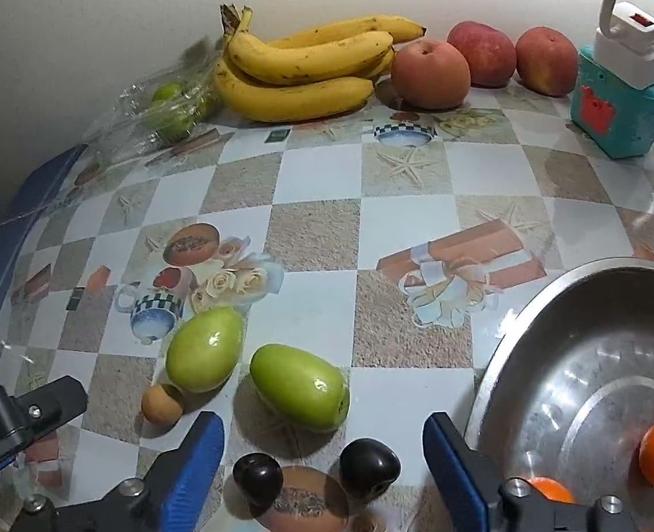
what depth is point column 103, row 402 at
8.1 in
is point column 228, row 409 behind point column 99, row 64 depth-wise
no
Please tell me the depth of point column 66, row 365 as seen from the camera.
9.2 in
I'd like to know the distance between point column 351, row 398 and point column 99, row 64.
22.7 in
point column 100, row 398 further than 3.6 in from cam
yes
